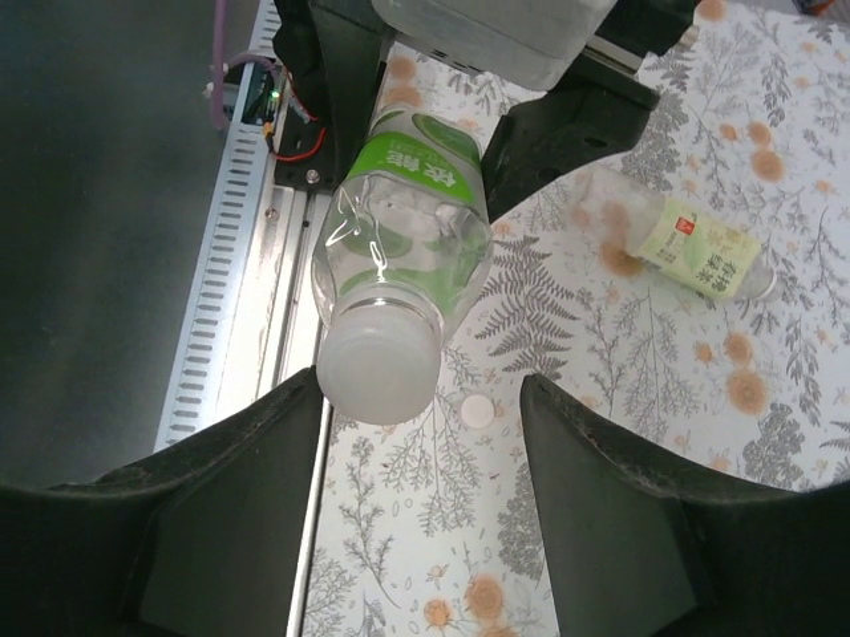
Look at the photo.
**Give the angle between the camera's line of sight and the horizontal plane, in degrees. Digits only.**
72

